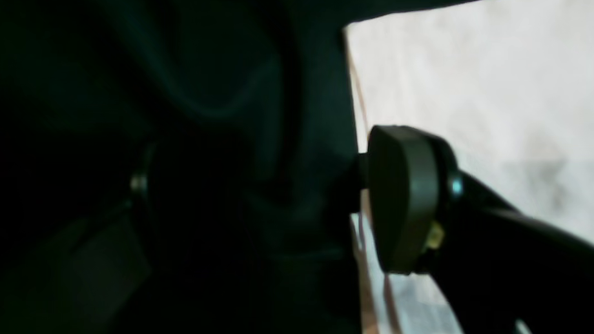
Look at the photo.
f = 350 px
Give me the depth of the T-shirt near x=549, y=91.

161 millimeters

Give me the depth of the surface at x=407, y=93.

179 millimeters

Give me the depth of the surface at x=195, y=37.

181 millimeters

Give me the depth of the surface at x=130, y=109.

187 millimeters

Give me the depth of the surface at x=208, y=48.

181 millimeters

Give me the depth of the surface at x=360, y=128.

189 millimeters

